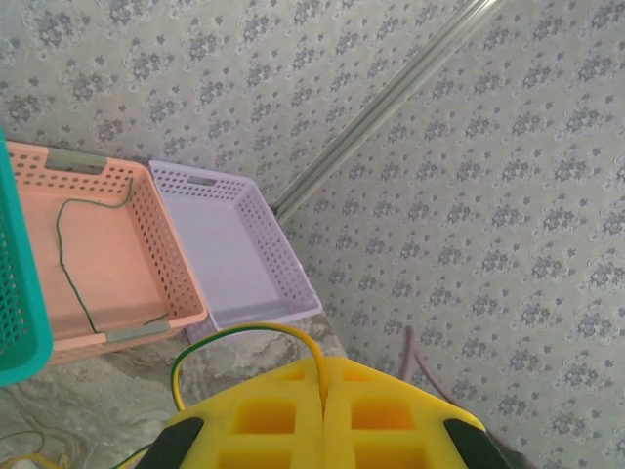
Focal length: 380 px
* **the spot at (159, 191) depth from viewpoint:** 627 millimetres
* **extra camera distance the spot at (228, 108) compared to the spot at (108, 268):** 126 millimetres
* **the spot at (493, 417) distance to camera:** 713 millimetres
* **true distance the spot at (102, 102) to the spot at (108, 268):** 250 millimetres
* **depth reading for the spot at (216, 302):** 671 millimetres
